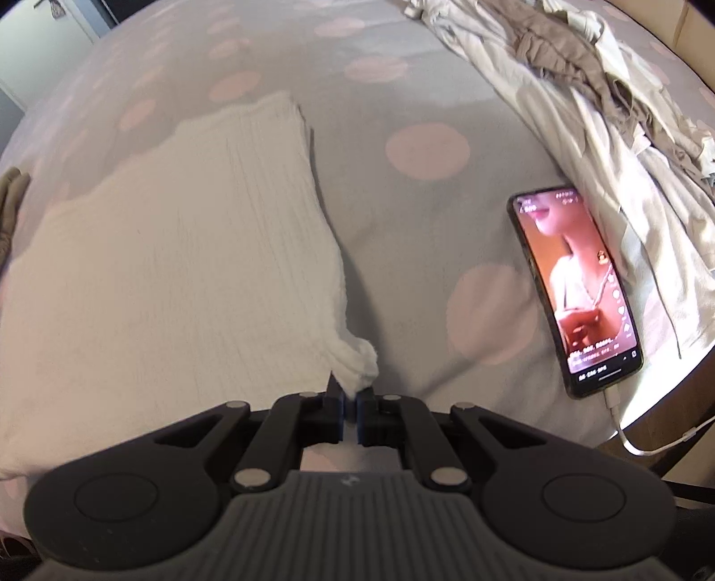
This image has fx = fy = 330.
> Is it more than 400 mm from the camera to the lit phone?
No
